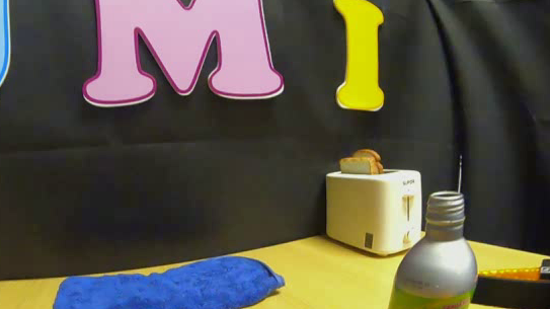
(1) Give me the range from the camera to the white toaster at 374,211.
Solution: About 0.608m.
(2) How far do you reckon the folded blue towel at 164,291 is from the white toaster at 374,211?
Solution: Close to 0.415m.
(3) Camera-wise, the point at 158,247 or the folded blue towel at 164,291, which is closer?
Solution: Pretty sure it's the folded blue towel at 164,291.
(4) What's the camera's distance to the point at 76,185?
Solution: That's 0.451m.
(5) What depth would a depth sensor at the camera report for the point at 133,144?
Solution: Estimated at 0.496m.
